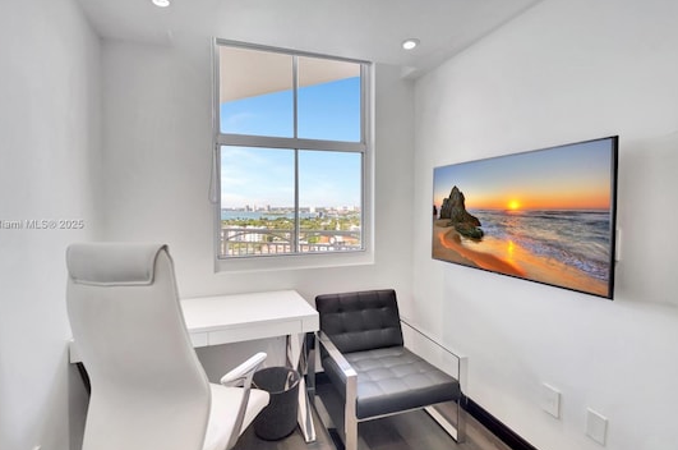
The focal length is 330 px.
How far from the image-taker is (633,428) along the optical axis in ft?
4.65

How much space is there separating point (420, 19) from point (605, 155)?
3.90 feet

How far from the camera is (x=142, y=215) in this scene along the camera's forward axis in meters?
2.16

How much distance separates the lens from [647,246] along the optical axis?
134cm

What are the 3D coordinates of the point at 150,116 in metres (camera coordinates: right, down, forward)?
(-1.26, -0.72, 2.16)

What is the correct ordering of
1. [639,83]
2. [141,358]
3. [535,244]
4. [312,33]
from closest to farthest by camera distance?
[141,358]
[639,83]
[535,244]
[312,33]

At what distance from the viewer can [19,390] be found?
116cm

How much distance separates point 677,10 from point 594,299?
3.84ft

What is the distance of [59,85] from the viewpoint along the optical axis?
1494 mm

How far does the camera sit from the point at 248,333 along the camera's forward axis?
6.04 feet

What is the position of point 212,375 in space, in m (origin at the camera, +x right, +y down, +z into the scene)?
(-0.92, 1.08, 2.36)

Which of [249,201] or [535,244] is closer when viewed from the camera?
[535,244]

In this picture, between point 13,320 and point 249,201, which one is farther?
point 249,201

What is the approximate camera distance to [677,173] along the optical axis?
4.14 feet

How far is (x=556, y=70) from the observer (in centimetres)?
169

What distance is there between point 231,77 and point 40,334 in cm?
198

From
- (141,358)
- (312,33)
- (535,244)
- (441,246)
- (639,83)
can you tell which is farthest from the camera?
(441,246)

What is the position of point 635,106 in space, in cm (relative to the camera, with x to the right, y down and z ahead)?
(121, -48, 139)

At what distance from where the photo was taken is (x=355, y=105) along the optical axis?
279cm

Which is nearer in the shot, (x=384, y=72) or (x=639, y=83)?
(x=639, y=83)

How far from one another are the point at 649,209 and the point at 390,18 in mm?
1534

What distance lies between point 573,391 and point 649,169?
3.52 feet

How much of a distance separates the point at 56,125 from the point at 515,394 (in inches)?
109
